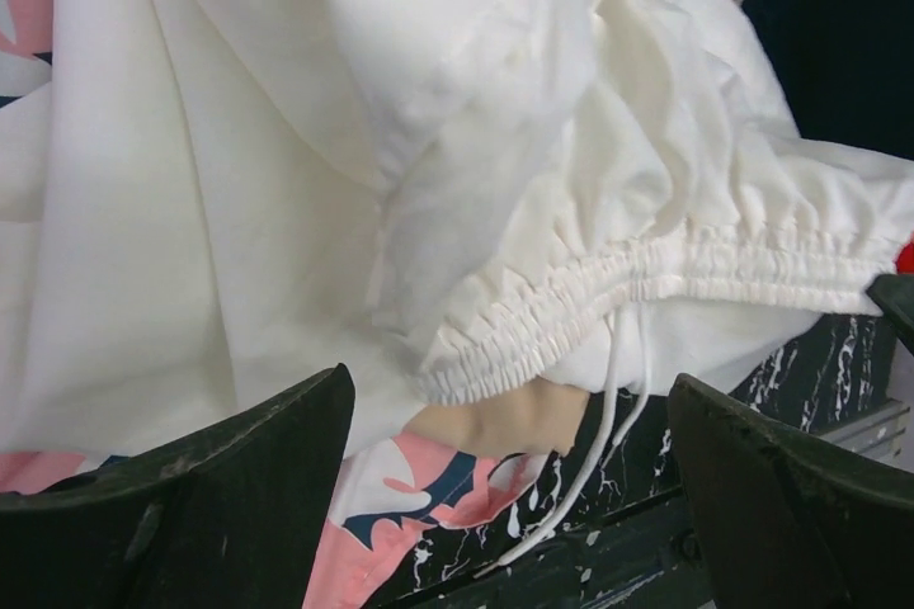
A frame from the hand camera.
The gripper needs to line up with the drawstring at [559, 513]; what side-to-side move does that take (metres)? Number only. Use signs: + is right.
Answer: +0.032
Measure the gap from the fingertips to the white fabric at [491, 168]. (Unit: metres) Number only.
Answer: 0.058
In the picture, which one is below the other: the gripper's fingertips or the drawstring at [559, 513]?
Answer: the drawstring at [559, 513]
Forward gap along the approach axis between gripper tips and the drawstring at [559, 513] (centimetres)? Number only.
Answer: 4.5
